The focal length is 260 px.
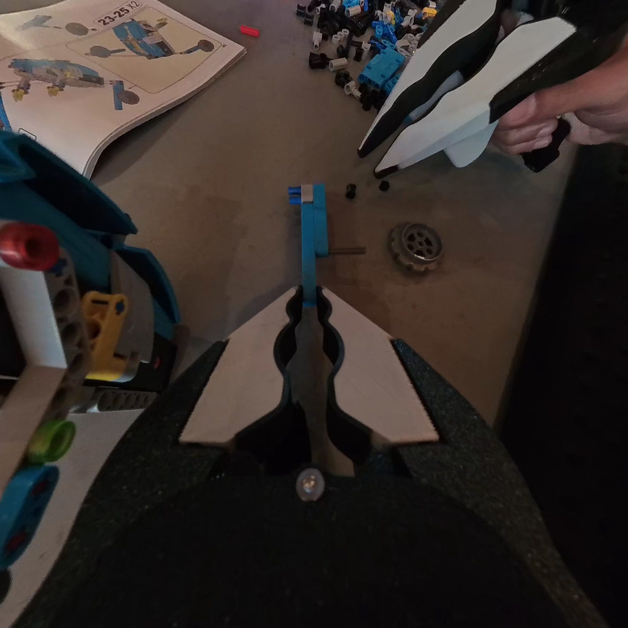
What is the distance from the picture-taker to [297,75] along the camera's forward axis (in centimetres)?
23.2

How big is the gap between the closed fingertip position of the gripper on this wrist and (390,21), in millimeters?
319

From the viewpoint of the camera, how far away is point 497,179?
0.769 ft

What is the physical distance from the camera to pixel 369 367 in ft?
0.275

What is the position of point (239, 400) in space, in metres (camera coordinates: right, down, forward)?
(-0.021, 0.024, 0.073)

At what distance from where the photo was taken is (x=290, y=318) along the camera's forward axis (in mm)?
107

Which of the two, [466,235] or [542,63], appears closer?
[542,63]

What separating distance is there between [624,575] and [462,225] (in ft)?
0.709

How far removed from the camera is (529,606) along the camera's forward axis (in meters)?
0.038

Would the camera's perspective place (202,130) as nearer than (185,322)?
No

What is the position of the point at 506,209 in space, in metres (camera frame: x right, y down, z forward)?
(0.164, -0.089, 0.224)

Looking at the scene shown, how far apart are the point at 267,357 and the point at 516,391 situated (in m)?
0.165

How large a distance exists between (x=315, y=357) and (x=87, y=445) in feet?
0.389

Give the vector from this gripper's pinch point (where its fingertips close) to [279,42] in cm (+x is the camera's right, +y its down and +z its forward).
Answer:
(-3.2, -23.6, 9.0)

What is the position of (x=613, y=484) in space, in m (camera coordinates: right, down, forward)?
(0.161, 0.092, 0.142)

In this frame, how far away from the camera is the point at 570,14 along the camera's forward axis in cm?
12.2

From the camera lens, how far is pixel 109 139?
0.165 metres

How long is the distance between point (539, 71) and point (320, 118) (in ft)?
0.486

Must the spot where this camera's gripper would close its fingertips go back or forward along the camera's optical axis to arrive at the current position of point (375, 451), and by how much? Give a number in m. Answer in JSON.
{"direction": "back", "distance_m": 0.087}

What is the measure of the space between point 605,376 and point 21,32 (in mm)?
448

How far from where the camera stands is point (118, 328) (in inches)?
2.97

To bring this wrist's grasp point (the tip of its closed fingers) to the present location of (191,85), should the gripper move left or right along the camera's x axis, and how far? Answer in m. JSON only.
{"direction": "left", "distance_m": 0.094}

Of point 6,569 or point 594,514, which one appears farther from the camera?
point 594,514

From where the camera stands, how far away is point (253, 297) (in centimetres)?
16.2

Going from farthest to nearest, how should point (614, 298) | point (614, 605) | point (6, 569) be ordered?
point (614, 298) > point (614, 605) > point (6, 569)

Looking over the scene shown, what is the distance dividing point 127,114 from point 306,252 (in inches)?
6.05

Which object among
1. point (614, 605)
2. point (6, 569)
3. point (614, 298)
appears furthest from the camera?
point (614, 298)
